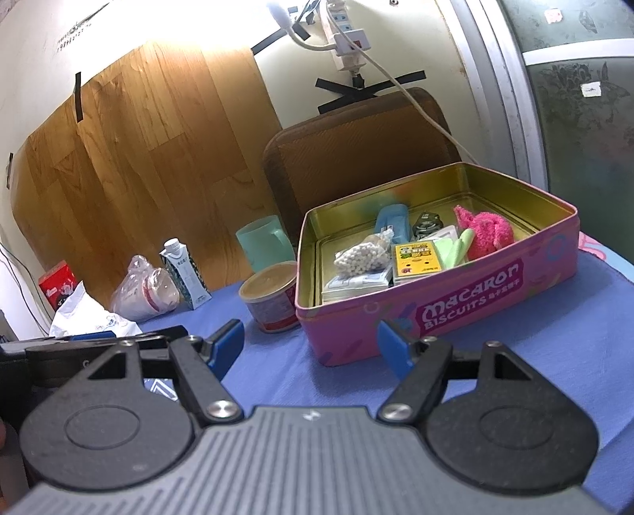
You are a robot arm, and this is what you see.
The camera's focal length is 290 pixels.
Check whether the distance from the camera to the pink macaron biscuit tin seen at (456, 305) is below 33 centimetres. Yes
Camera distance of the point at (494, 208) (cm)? 38.9 centimetres
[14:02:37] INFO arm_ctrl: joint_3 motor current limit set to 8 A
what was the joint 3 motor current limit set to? it was set to 8 A.
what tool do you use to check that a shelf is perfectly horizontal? a spirit level
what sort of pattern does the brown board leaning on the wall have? it has a wood grain pattern made up of planks in different brown shades.
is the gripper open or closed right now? the gripper is open, with a wide gap between its blue-tipped fingers.
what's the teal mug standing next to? it's next to the pink tin, just behind a round tub.
